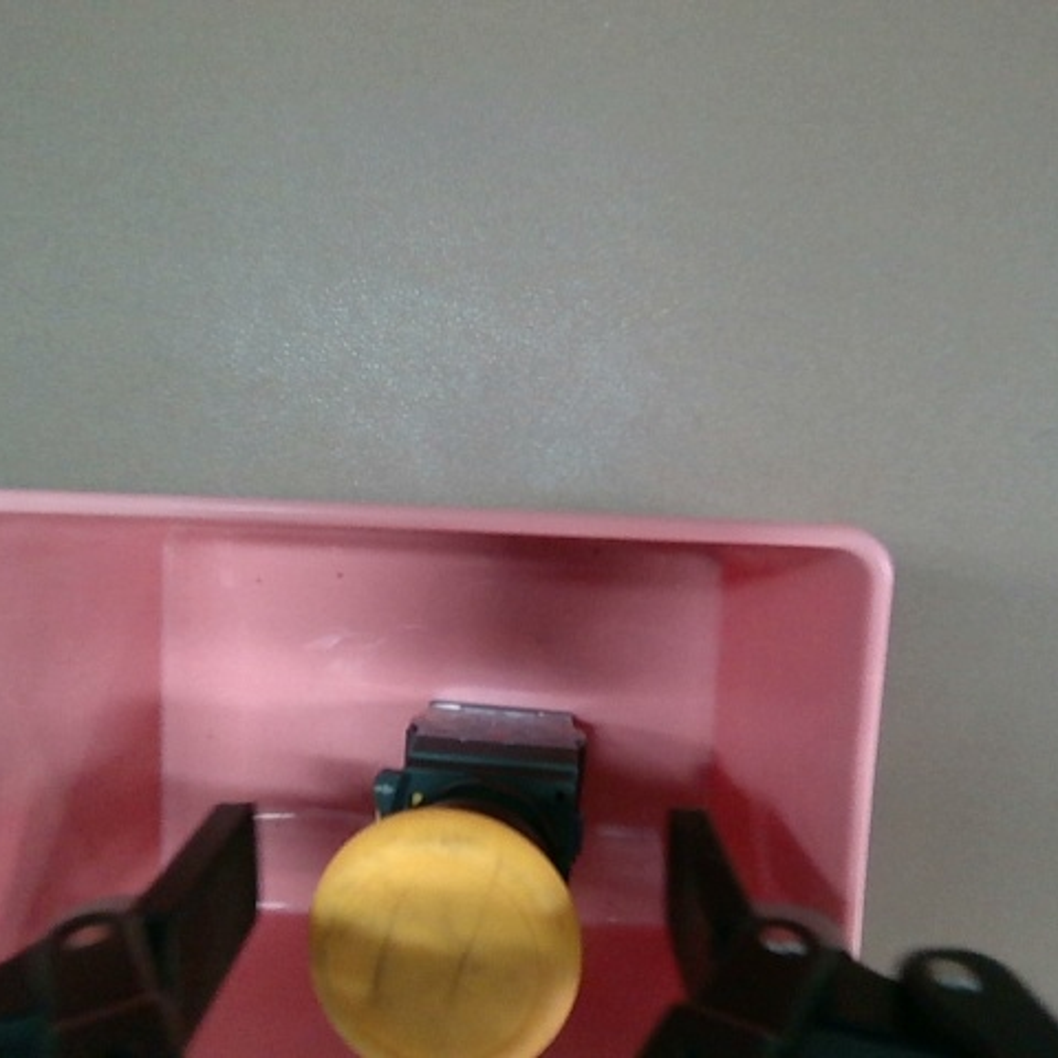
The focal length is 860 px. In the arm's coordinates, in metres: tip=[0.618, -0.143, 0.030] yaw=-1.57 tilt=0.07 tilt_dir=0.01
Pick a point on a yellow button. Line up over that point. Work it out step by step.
Yellow button: pixel (448, 940)
Going straight down, the gripper lands at: (469, 842)
Offset right in the picture ≈ 0.000 m
Offset up in the picture ≈ 0.008 m (measured in the arm's xy plane; from this camera angle, the point appears below the landing spot)
Picture right, in the arm's axes = (cos(yaw), sin(yaw)) = (cos(-1.57), sin(-1.57)) = (0.001, -1.000)
Picture up, in the arm's axes = (-sin(yaw), cos(yaw)) = (1.000, 0.001)
Move = offset right × picture right + offset up × picture up = 0.000 × (0.001, -1.000) + 0.008 × (1.000, 0.001) = (0.008, 0.000) m
New position = tip + move = (0.618, -0.143) + (0.008, 0.000) = (0.626, -0.143) m
Length of the move = √(0.008² + 0.000²) = 0.008 m
Lined up before moving (within 0.02 m)? 0.008 < 0.02, so yes
